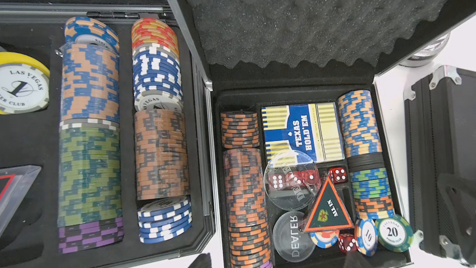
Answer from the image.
[request] Quick one: lateral offset from the jaws to the black case at 472,123? [centimeters]
[reply] 24.9 centimetres right.
[request] How far forward along the gripper's pointing direction does the black case at 472,123 sit relative to the gripper's fingertips? [centimeters]
[reply] 15.2 centimetres.
